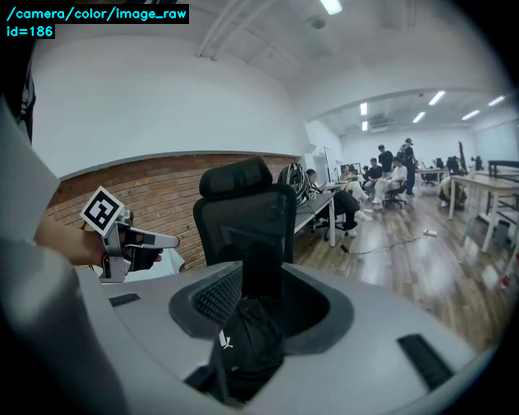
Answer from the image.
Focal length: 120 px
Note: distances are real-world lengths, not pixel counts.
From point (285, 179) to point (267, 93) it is 1.66 m.
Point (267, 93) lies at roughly 1.56 m from the camera.
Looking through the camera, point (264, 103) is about 1.50 m away.
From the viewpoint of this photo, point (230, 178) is 0.54 m away.
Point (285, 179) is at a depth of 1.10 m.
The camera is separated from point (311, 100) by 1.73 m.
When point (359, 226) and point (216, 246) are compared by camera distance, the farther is point (359, 226).
